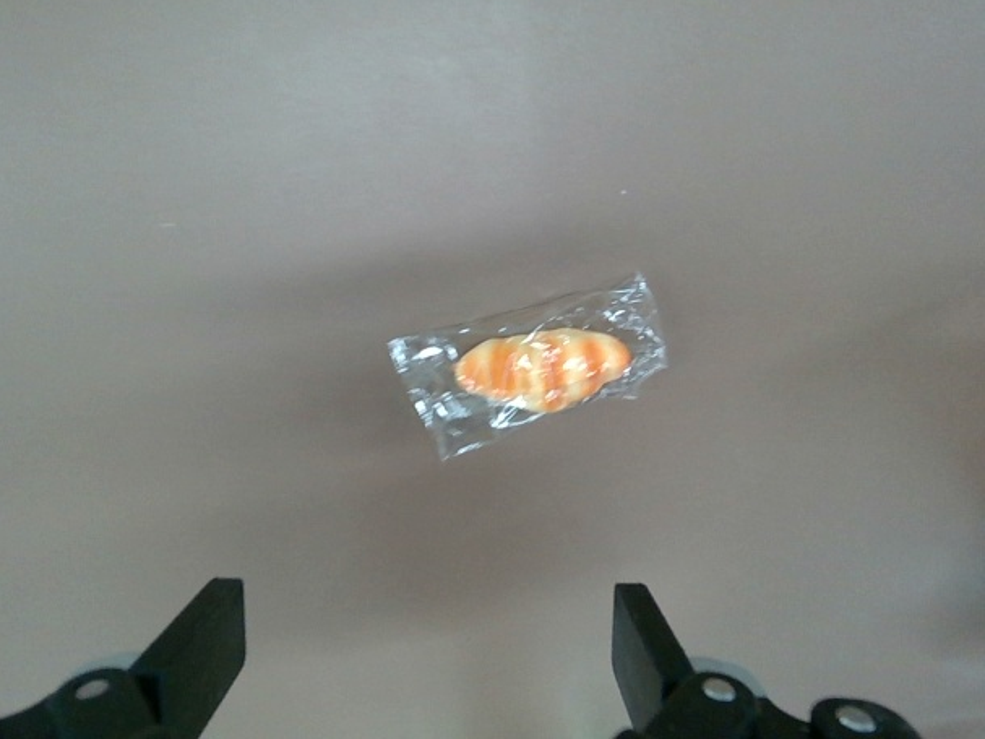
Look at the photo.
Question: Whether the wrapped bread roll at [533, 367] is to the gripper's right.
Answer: Yes.

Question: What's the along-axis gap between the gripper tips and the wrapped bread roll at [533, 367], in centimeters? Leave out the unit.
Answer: 32.7

